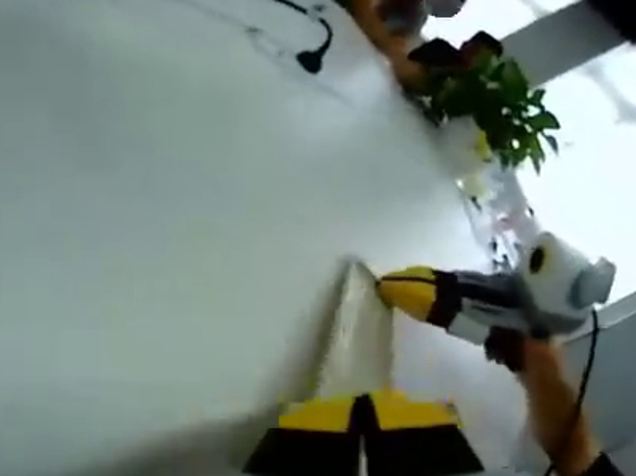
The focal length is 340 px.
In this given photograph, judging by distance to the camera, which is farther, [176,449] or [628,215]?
[628,215]

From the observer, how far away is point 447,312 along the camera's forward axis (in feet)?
0.737

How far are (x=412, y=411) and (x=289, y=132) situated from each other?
203mm

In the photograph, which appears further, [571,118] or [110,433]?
[571,118]

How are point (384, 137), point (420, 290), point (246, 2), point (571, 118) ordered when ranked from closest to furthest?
point (420, 290)
point (246, 2)
point (384, 137)
point (571, 118)

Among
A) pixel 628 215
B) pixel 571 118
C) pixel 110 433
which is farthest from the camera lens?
pixel 571 118

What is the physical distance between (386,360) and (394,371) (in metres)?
0.012

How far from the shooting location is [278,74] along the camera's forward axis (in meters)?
0.268

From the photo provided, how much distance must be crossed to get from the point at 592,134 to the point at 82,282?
2.966 m

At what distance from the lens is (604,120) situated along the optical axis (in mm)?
1792

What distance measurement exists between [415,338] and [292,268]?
0.121m

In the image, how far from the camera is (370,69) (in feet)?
1.939

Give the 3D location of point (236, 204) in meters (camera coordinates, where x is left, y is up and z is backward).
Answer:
(0.041, 0.017, -0.164)

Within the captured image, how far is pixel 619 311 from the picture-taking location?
169.6 cm

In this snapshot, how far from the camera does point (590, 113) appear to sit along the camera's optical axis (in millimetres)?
1871

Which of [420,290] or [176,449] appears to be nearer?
[176,449]

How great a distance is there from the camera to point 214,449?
95mm

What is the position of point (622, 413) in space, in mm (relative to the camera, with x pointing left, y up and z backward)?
(-2339, -1410, -1508)

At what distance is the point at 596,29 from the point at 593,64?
0.429 meters

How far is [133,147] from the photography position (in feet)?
0.419

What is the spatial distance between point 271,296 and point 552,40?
3.304 metres

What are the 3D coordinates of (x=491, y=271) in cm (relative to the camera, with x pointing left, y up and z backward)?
(-33.4, -6.5, -58.1)

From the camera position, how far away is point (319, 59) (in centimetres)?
37.1
